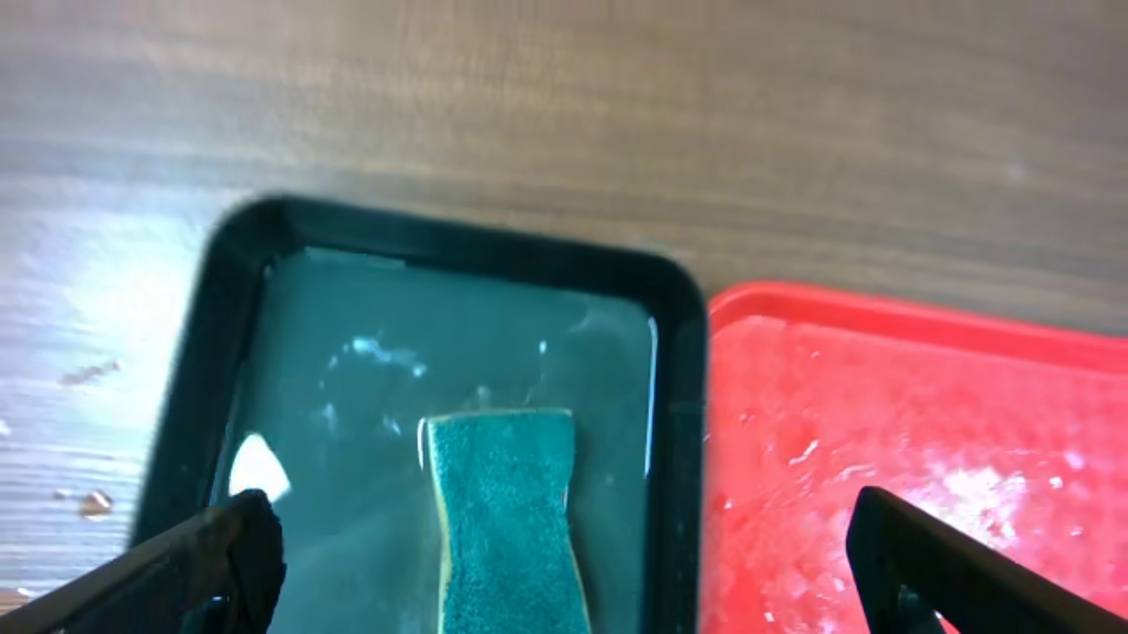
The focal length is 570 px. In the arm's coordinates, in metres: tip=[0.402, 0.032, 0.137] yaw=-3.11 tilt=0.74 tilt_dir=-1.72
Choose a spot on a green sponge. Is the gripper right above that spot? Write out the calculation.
Green sponge: at (503, 511)
Going straight down, the gripper lands at: (506, 496)
Error right in the image ≈ -0.001 m
Error up in the image ≈ -0.005 m
Image right, in the arm's axes = (cos(yaw), sin(yaw)) = (cos(-3.11), sin(-3.11)) = (-1.000, -0.032)
Image up, in the arm's axes = (-sin(yaw), cos(yaw)) = (0.032, -1.000)
Move = error right × image right + error up × image up = -0.001 × (-1.000, -0.032) + (-0.005) × (0.032, -1.000) = (0.001, 0.005) m
Goal = tip + move = (0.402, 0.032) + (0.001, 0.005) = (0.403, 0.037) m
Length of the move = √(0.001² + 0.005²) = 0.005 m
Lined up (within 0.02 m)? 0.005 < 0.02, so yes
